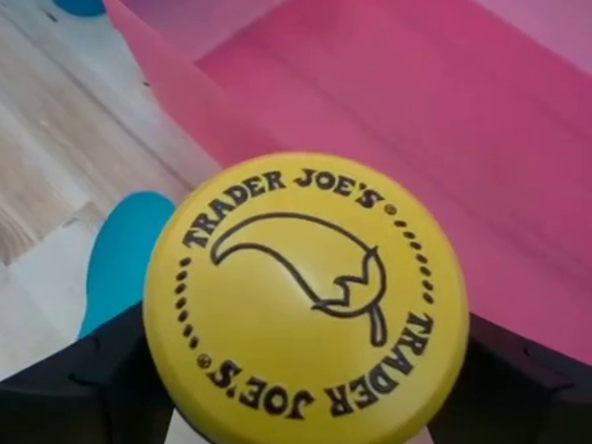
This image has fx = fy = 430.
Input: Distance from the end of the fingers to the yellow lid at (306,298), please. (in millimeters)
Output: 43mm
